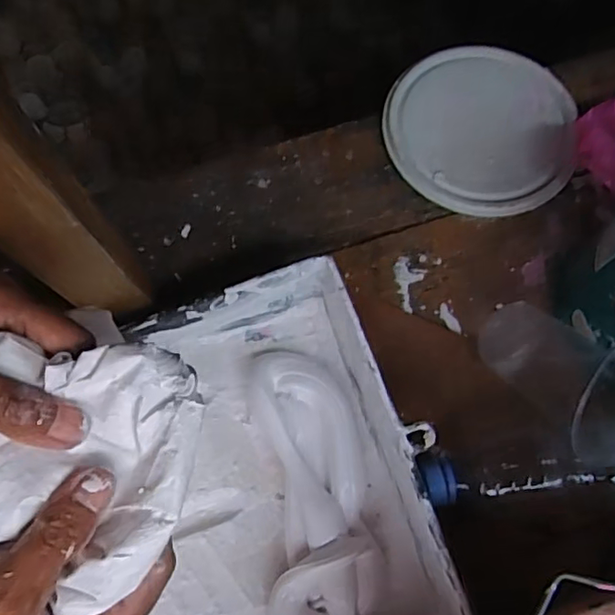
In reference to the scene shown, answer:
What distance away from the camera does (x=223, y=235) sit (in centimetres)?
51.7

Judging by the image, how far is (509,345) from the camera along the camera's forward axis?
1.521 feet

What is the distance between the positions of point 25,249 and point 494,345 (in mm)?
350

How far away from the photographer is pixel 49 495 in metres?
0.22

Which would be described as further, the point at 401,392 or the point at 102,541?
the point at 401,392

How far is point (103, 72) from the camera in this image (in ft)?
5.05

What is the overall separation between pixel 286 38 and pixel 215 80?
0.710 feet

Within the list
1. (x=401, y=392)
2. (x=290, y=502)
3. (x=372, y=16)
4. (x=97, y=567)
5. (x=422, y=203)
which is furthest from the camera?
(x=372, y=16)

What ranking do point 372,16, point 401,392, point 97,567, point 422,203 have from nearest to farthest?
point 97,567
point 401,392
point 422,203
point 372,16

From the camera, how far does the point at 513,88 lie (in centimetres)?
54.7

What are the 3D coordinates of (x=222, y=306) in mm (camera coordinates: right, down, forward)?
(-65, -1, 438)

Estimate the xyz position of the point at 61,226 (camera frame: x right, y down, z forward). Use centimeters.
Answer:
(-12.9, -4.2, 30.2)

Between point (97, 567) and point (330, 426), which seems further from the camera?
point (330, 426)

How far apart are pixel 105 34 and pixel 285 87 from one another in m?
0.51

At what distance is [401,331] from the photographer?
495 millimetres

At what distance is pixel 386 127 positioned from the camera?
1.756ft

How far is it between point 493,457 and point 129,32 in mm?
1537

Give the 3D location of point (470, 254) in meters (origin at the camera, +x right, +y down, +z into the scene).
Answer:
(0.145, -0.048, 0.511)

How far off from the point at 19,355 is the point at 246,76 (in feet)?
4.80

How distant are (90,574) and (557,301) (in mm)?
432

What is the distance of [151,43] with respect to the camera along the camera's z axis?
154.8 cm

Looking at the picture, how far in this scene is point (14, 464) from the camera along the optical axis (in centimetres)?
22.4

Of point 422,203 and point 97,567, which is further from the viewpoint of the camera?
point 422,203
